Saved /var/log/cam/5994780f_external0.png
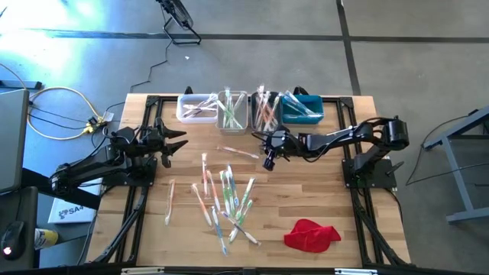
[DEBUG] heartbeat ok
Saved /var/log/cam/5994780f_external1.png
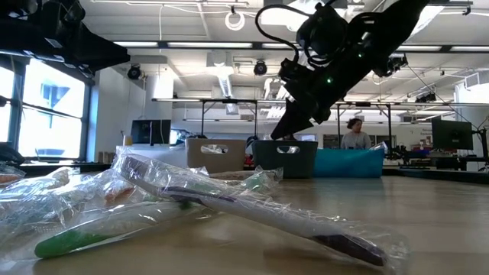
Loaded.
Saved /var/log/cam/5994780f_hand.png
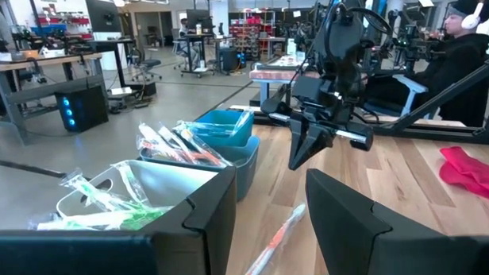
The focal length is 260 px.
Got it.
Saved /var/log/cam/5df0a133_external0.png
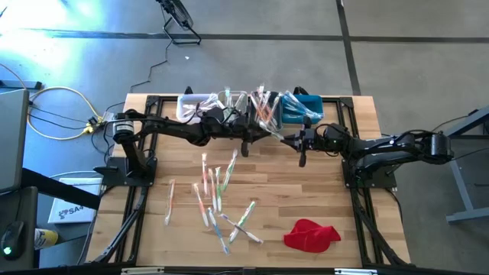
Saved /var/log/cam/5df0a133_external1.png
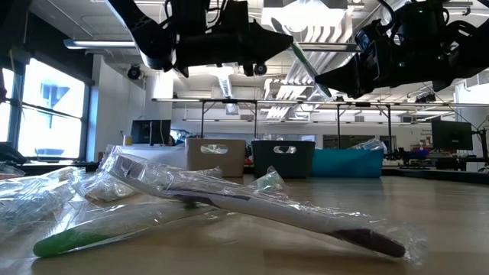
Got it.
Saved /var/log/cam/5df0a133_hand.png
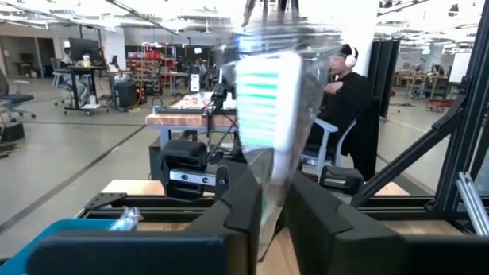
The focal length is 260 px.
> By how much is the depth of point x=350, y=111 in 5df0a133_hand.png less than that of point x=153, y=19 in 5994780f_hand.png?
3.32 metres.
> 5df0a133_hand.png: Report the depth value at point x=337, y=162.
Roughly 1.82 metres.
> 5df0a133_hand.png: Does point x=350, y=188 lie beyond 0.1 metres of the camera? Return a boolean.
True
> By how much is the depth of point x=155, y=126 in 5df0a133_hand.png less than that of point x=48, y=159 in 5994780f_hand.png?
0.98 metres.
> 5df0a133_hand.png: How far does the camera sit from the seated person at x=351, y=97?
Roughly 1.73 metres.
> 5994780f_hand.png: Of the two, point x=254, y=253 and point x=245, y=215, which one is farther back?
Point x=245, y=215.
